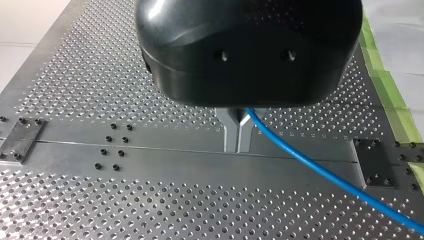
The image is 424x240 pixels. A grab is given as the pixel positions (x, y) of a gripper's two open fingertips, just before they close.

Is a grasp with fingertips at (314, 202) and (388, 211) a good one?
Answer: Yes

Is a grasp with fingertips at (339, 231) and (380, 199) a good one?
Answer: Yes

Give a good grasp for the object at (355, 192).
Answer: [[346, 217], [368, 207]]

